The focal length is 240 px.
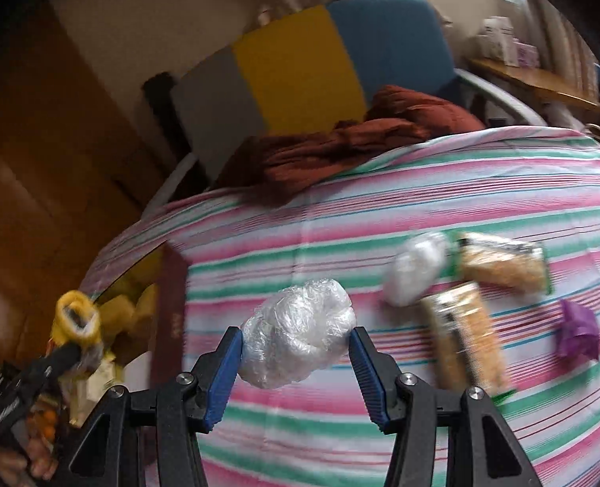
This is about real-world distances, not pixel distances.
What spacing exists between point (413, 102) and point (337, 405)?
598 millimetres

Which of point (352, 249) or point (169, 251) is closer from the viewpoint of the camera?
point (352, 249)

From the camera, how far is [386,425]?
0.184 ft

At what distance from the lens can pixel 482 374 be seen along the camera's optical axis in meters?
0.113

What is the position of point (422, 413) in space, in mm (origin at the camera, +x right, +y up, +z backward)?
(37, -49, -52)

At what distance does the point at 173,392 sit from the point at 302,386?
14.2 centimetres

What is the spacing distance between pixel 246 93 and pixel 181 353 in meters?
0.893

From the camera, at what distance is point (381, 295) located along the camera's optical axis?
20.8 centimetres

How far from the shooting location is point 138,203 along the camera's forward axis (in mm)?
1157

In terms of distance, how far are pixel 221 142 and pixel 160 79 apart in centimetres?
52.6

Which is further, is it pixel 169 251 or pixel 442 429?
pixel 169 251

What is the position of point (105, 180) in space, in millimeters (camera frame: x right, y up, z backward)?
(-1020, 364, -957)

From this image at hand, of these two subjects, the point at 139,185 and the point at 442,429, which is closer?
the point at 442,429

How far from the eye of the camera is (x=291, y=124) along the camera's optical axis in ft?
2.753

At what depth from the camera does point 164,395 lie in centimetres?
5.8

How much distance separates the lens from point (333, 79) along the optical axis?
0.695 metres

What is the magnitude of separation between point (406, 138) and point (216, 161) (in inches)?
35.15

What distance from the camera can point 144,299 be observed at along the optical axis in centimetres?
29.0

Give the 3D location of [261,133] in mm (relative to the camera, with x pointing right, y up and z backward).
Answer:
(-150, 439, -882)

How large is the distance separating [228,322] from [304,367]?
167 millimetres

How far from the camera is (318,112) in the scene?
0.789 metres

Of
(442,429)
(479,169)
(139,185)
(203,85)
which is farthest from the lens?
(139,185)

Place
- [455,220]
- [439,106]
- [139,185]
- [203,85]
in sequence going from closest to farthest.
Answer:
1. [455,220]
2. [439,106]
3. [203,85]
4. [139,185]
